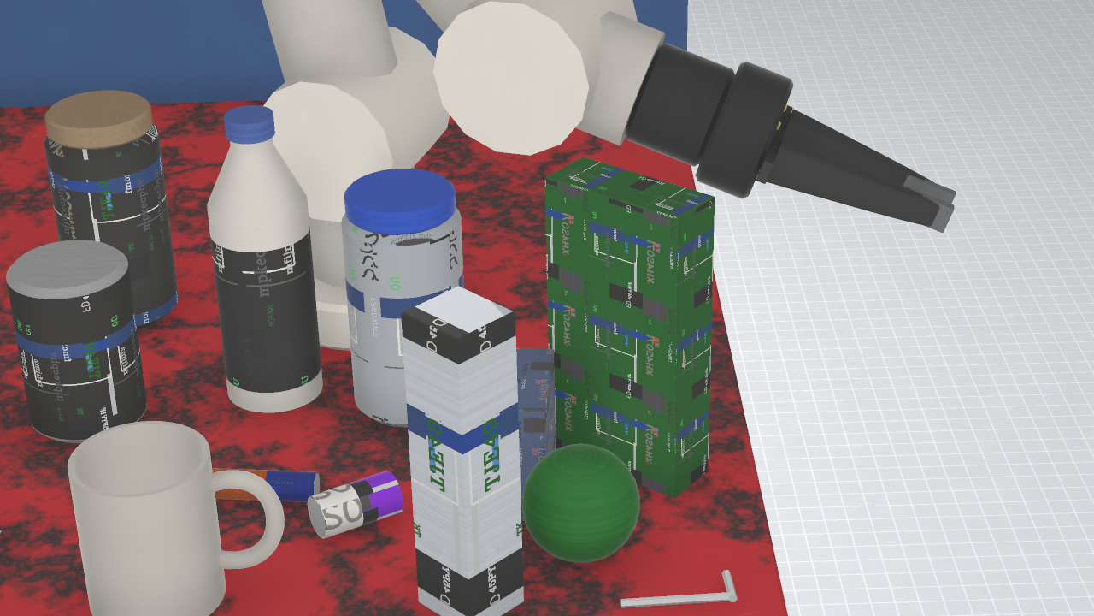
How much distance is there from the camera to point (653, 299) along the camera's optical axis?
3.662 ft

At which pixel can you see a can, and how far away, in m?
(77, 339), 1.198 m

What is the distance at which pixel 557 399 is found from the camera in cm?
119.9

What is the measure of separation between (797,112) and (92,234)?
1.564ft

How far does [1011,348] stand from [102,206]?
1.809 m

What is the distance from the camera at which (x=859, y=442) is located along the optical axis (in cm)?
262.1

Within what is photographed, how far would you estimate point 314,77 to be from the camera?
1.261 metres

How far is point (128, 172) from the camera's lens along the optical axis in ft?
4.287

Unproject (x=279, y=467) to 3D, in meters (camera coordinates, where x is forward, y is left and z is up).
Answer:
(1.208, 0.164, -0.098)

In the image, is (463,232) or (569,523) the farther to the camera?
(463,232)

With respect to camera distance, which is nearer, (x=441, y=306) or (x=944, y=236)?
(x=441, y=306)

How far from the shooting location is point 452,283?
1.209 metres

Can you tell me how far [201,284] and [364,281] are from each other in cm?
26.5

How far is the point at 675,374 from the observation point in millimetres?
1128

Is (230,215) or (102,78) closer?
(230,215)

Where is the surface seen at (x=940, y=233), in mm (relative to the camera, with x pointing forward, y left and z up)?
(3163, -634, 119)

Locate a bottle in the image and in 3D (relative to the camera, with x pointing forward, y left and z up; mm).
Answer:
(263,271), at (1216, 175, 22)

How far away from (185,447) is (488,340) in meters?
0.204

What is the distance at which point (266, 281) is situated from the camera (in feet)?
4.002
